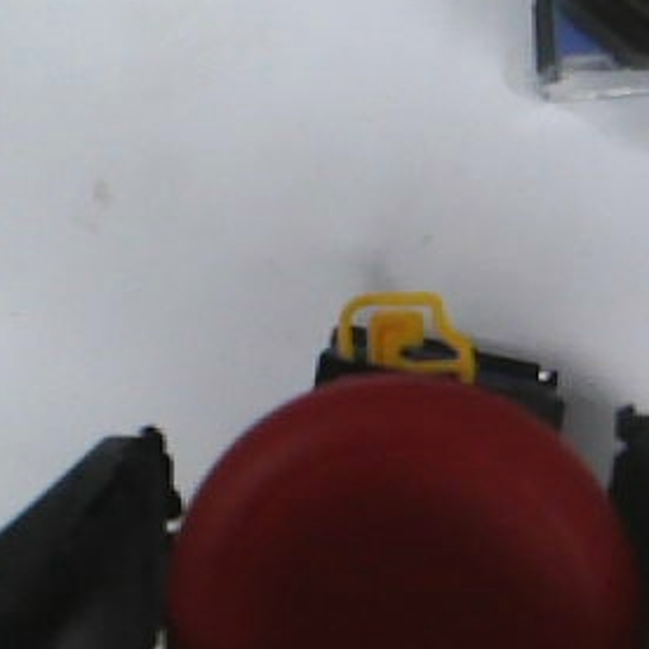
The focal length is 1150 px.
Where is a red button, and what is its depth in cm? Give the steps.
Pixel: (403, 567)
Opposite edges: (173, 575), (636, 642)
Size in pixels = √((636 − 173)² + (642 − 575)²) = 468 px
Real size ≈ 3.7 cm
Depth = focal length × real size / size in pixels = 1150 × 3.7 / 468 = 9.1 cm
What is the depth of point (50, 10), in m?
0.171
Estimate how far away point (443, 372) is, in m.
0.139
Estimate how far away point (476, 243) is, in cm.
16.6
